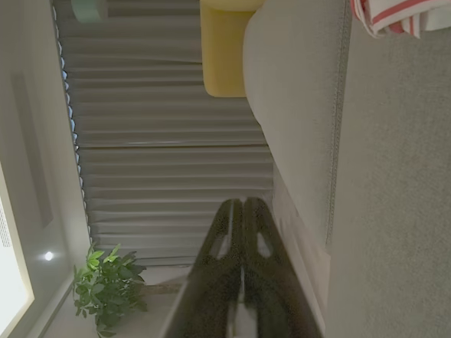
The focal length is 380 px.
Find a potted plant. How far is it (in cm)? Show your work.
Location: (107, 297)
Opposite edges: (77, 311), (137, 264)
Size in the image = √((137 − 77)² + (311 − 264)²) = 76 px
Actual size ≈ 72.4 cm
Depth = focal length × actual size / size in the image = 380 × 72.4 / 76 = 362.0 cm
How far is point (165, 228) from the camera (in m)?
4.117
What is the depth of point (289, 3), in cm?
81.8
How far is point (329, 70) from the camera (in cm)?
56.8
